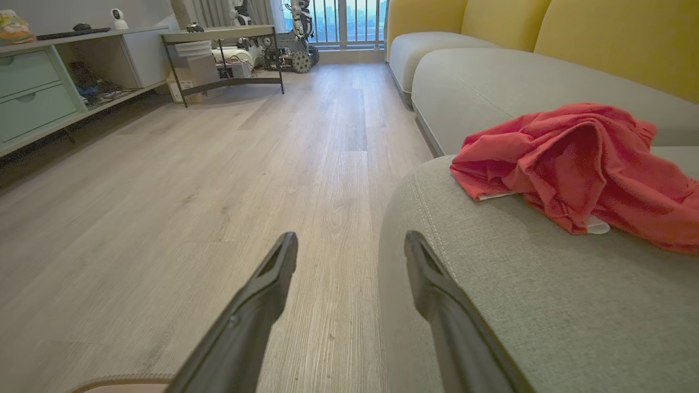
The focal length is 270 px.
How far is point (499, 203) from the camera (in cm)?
28.1
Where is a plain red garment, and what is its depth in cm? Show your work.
Pixel: (579, 158)
Edges: (570, 232), (592, 103)
Size in pixels = sqrt((592 - 570)**2 + (232 - 103)**2) = 131 px
Actual size ~ 10.8 cm
Distance from the camera = focal length * actual size / size in pixels = 270 * 10.8 / 131 = 22.3 cm
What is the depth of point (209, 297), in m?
0.631
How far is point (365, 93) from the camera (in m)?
2.078
